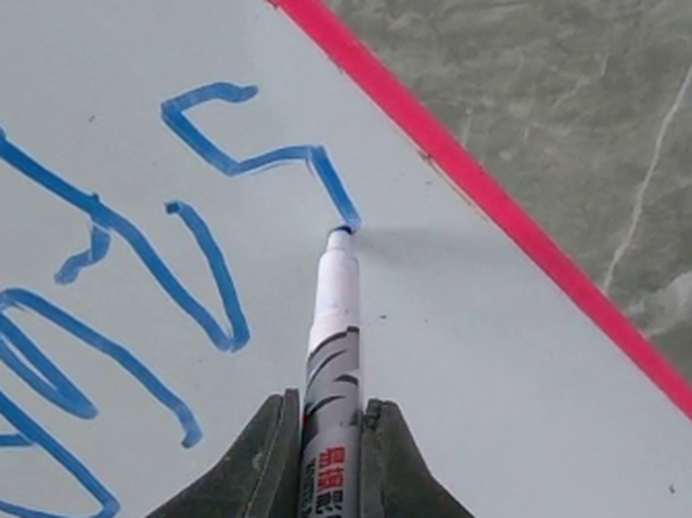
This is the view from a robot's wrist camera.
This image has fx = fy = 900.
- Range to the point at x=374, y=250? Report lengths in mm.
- 181 mm
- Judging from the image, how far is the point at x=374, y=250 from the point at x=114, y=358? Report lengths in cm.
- 5.7 cm
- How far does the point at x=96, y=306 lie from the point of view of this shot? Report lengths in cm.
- 17.4 cm
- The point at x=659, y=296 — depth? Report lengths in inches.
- 12.5 in
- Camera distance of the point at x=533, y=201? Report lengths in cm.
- 34.4 cm
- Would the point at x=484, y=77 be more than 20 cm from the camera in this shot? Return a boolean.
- True
